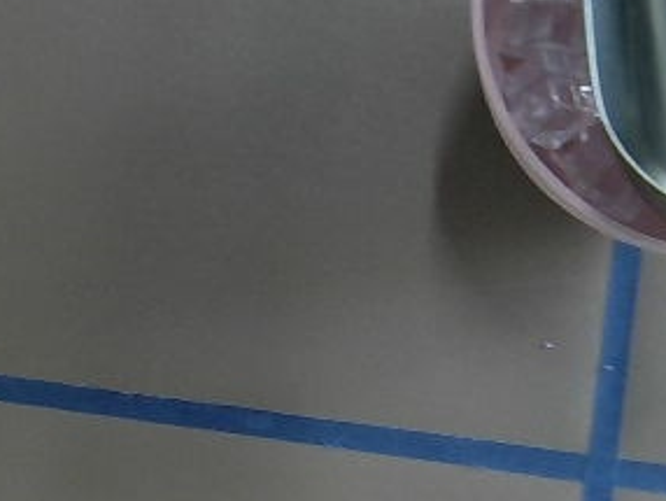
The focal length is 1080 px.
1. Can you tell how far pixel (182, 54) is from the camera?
about 40.6 cm
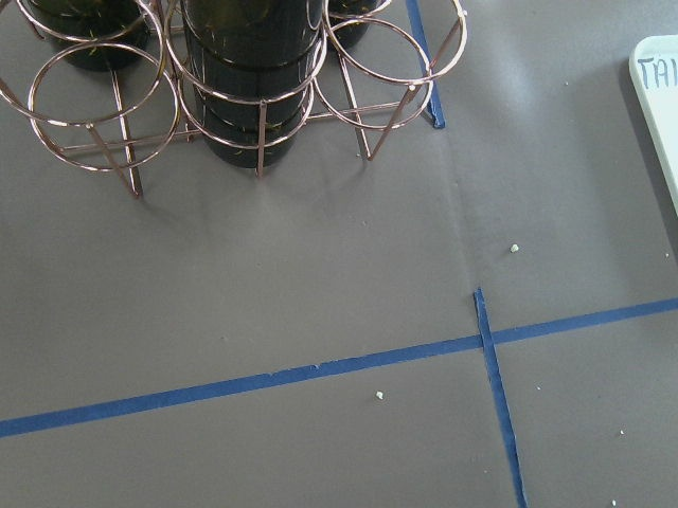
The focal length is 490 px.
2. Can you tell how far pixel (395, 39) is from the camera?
about 42.2 cm
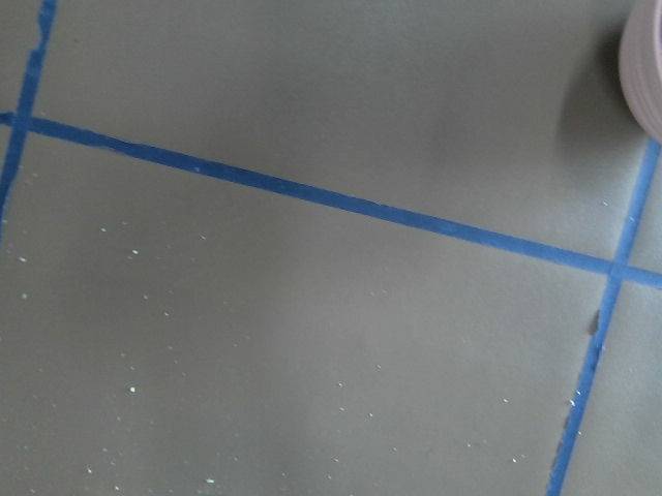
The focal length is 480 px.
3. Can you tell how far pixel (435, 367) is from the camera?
about 32.0 cm
